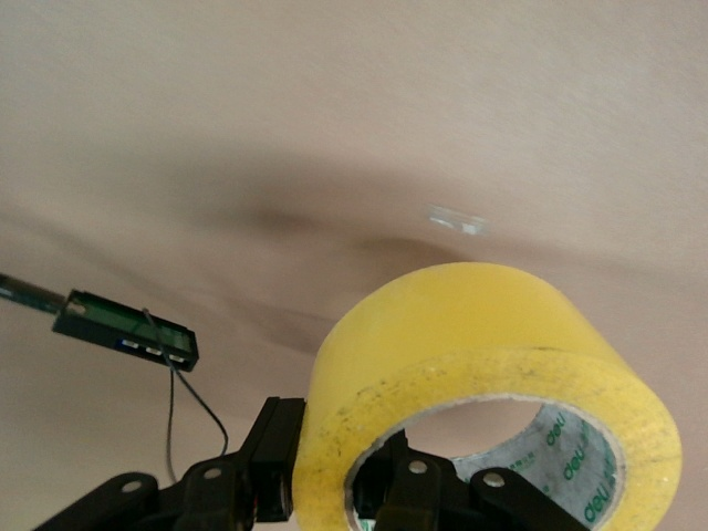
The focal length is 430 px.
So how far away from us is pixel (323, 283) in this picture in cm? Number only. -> 22.6
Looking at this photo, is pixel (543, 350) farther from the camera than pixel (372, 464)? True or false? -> False
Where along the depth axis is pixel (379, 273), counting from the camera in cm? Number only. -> 22.0
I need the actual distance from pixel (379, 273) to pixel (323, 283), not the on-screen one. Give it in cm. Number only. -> 3.0
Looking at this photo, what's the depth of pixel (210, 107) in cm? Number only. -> 20.6
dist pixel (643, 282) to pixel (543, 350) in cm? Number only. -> 15.2
